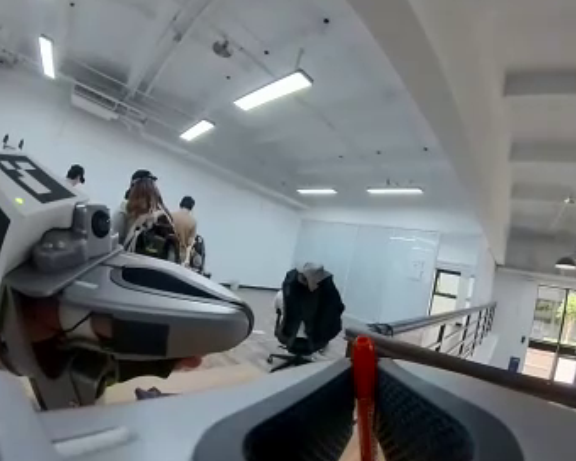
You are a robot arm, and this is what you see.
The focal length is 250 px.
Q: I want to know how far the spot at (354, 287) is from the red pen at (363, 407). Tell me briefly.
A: About 5.62 m apart.
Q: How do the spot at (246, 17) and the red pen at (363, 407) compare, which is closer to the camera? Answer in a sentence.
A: The red pen at (363, 407) is in front.
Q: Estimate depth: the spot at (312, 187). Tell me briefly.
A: Estimated at 6.10 m.
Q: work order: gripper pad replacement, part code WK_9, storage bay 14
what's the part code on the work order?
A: the part code is WK_9.
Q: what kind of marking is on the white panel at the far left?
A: it has a black and white square marker pattern, like a fiducial tag.
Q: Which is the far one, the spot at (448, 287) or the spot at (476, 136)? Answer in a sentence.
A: The spot at (448, 287) is further.
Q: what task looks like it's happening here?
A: a gripper seems to be picking up or holding a slim red object between its jaws.
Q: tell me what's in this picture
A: it's a wide view of a bright white room with strip lights on the ceiling, a few people standing on the left, an office chair with dark clothing on it, a railing on the right, and gripper parts up close.
